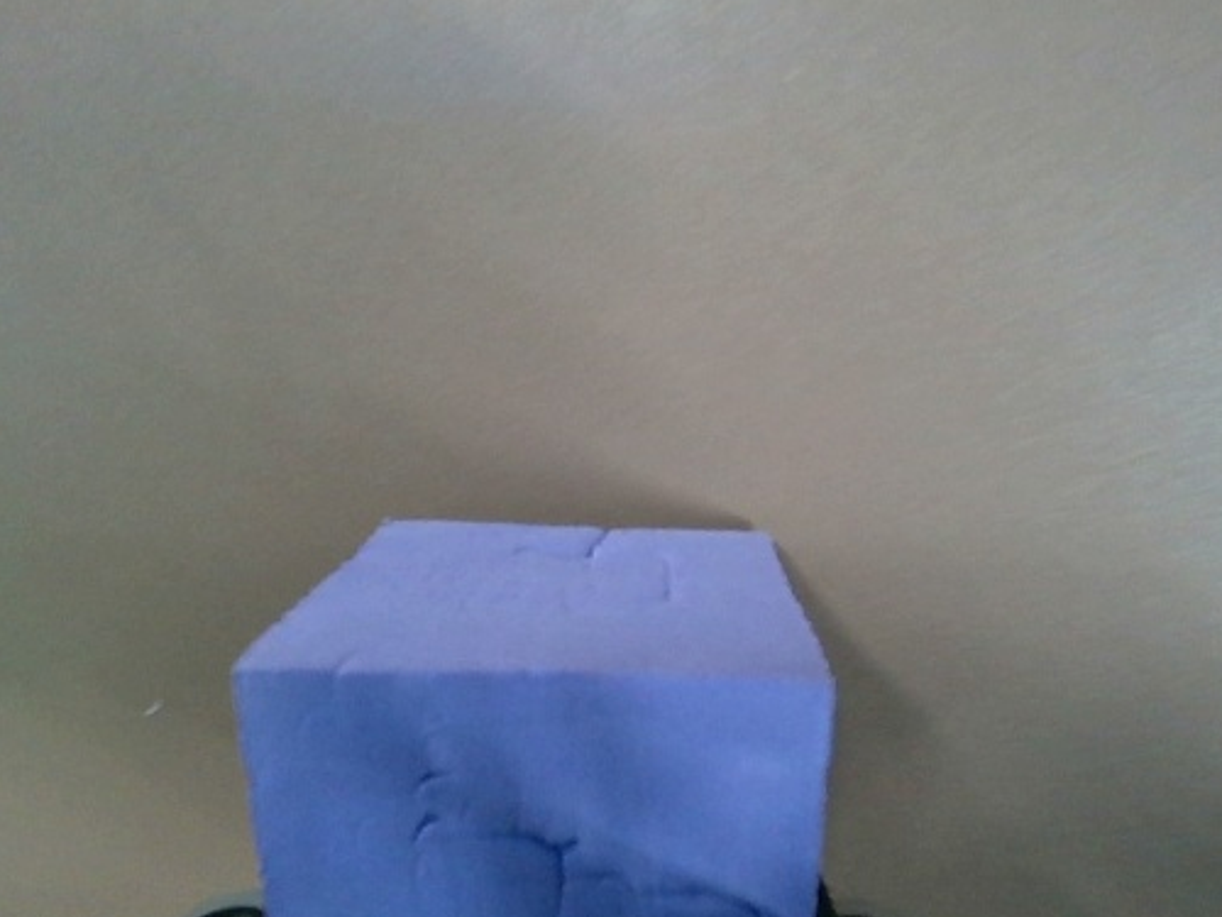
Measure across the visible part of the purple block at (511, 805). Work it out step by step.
True span: about 6.4 cm
Endpoints: (252, 805), (822, 805)
Apparent span = 822 - 252 = 570 px
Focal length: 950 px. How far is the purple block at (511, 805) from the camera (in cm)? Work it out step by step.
Depth = focal length * true span / apparent span = 950 * 6.4 / 570 = 10.7 cm
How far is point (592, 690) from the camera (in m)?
0.10
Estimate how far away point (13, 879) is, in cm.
19.3
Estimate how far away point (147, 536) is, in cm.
17.0
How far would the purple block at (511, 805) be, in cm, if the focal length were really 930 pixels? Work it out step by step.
Depth = focal length * true span / apparent span = 930 * 6.4 / 570 = 10.4 cm
